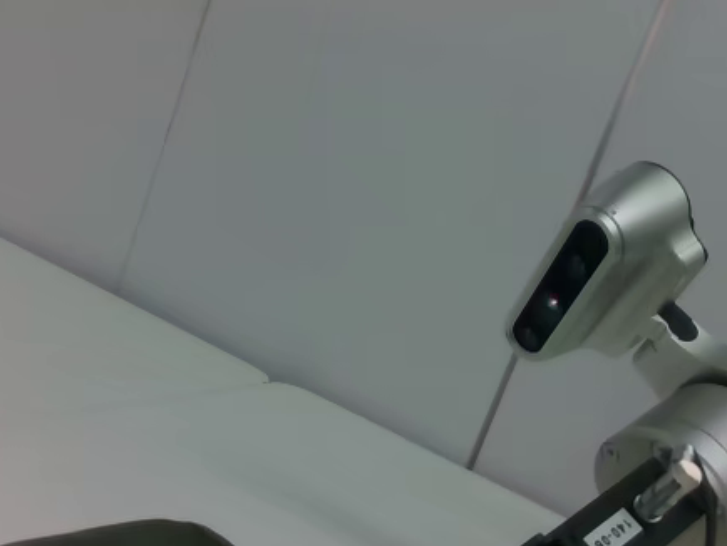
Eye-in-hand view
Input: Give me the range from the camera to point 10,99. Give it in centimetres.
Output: 105.0 centimetres
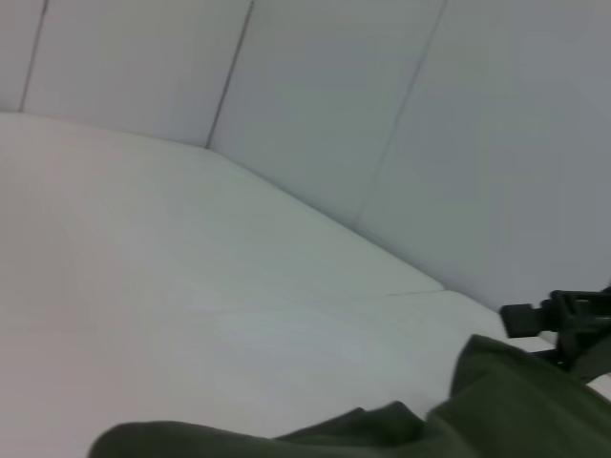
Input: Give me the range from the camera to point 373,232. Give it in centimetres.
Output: 98.9 centimetres
